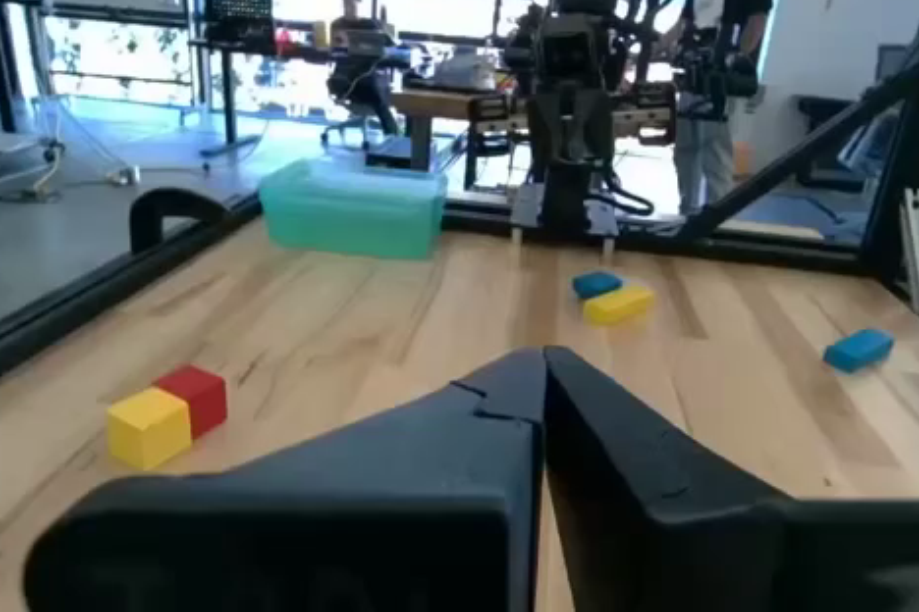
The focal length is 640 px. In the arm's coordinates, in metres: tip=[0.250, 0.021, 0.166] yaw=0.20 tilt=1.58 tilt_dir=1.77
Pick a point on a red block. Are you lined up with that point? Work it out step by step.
Red block: pixel (191, 385)
Going straight down, the gripper lands: below the picture
Gap right in the picture: about -0.169 m
Gap up in the picture: about 0.230 m
Picture right, in the arm's axes = (cos(yaw), sin(yaw)) = (cos(0.20), sin(0.20)) = (0.980, 0.199)
Picture up, in the arm's axes = (-sin(yaw), cos(yaw)) = (-0.199, 0.980)
Move = gap right * picture right + gap up * picture up = -0.169 * (0.980, 0.199) + 0.230 * (-0.199, 0.980) = (-0.211, 0.192) m
Target = tip + move = (0.250, 0.021) + (-0.211, 0.192) = (0.039, 0.213) m
Length of the move = sqrt((-0.211)^2 + 0.192^2) = 0.285 m
Lined up (within 0.02 m)? 0.285 >= 0.02, so no
